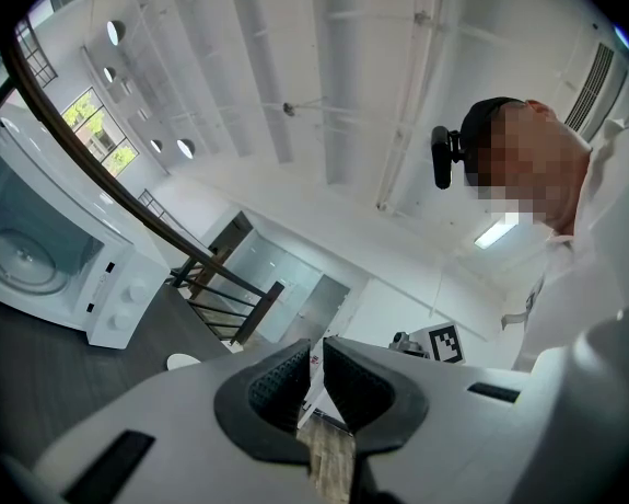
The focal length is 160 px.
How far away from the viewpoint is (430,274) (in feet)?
8.130

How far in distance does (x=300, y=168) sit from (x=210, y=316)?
385.5cm

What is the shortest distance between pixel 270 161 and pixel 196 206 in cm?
241.0

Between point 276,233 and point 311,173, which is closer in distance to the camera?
point 311,173

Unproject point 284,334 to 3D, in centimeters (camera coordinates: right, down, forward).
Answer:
(-77.6, 215.5, 401.9)

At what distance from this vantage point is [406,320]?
224.1 cm

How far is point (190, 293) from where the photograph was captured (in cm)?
276.7

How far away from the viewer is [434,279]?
2.427m

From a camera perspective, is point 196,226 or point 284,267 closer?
point 196,226

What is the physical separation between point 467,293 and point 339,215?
2.779m

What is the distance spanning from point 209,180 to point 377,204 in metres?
4.537

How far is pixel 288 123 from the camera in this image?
2923 mm

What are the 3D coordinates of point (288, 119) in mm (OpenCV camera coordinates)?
(-533, -2667, 2854)

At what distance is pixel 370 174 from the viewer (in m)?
2.807

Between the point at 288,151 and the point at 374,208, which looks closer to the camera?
the point at 374,208

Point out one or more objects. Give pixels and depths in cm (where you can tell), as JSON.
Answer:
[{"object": "microwave", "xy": [34, 248]}, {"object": "plate", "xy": [184, 361], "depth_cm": 39.1}]

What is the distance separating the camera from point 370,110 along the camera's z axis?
6.198 ft

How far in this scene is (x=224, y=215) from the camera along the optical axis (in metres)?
3.932
